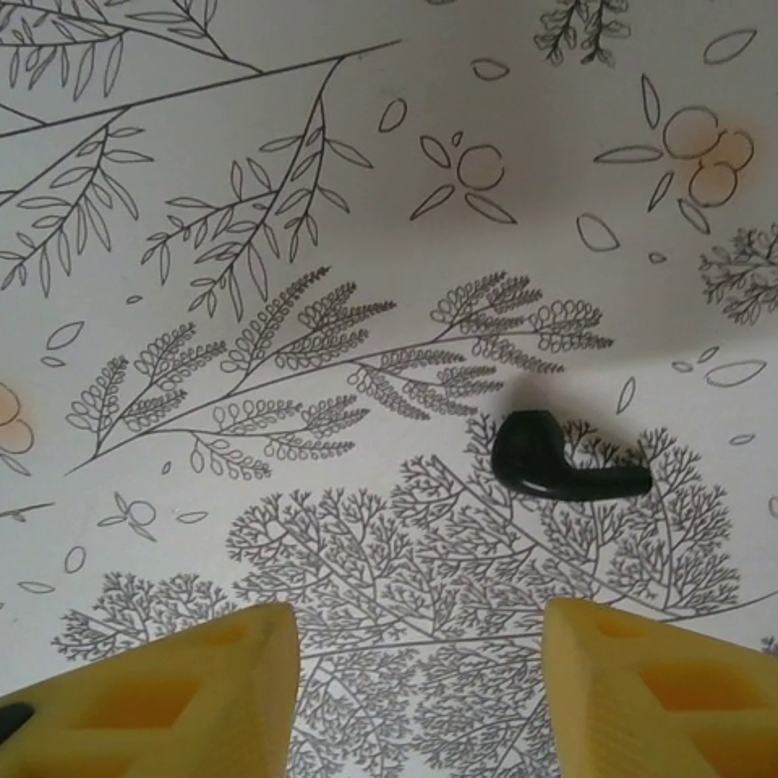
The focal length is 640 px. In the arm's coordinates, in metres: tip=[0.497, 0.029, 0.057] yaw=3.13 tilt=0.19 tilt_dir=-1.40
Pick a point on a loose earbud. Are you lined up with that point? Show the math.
Loose earbud: pixel (563, 462)
Going straight down, the gripper lands at: (424, 511)
Offset right in the image ≈ 0.027 m
Offset up in the image ≈ 0.015 m
Image right, in the arm's axes = (cos(yaw), sin(yaw)) = (cos(3.13), sin(3.13)) = (-1.000, 0.012)
Image up, in the arm's axes = (-sin(yaw), cos(yaw)) = (-0.012, -1.000)
Move = offset right × image right + offset up × image up = 0.027 × (-1.000, 0.012) + 0.015 × (-0.012, -1.000) = (-0.027, -0.015) m
Goal = tip + move = (0.497, 0.029) + (-0.027, -0.015) = (0.470, 0.014) m
Length of the move = √((-0.027)² + (-0.015)²) = 0.031 m
Lined up (within 0.02 m)? 0.031 ≥ 0.02, so no
